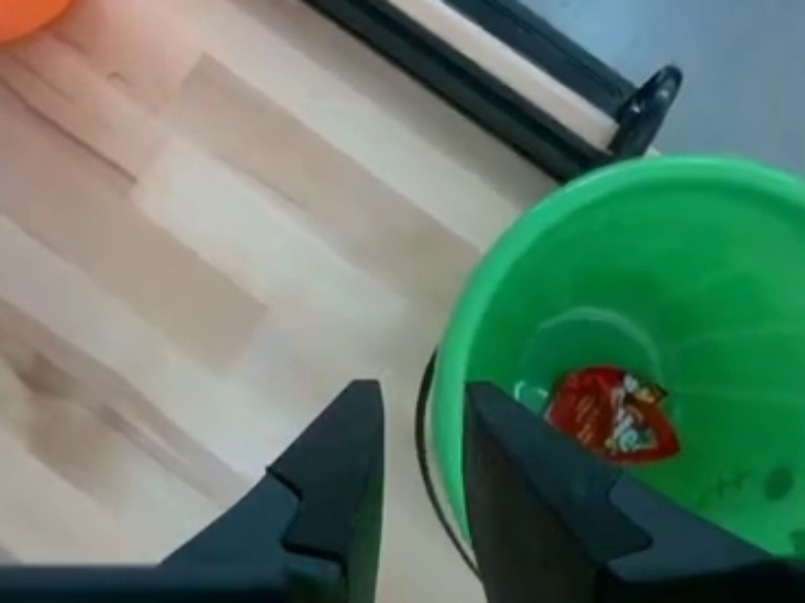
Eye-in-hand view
Question: Would turning the camera right swing it away from or toward the red candy packet located at (608, 404)?
Options: away from | toward
Answer: toward

Question: Scanning the photo from its left edge to its right, does the centre come after or before the green basket located at (696, 272)?
Options: before | after
Answer: before

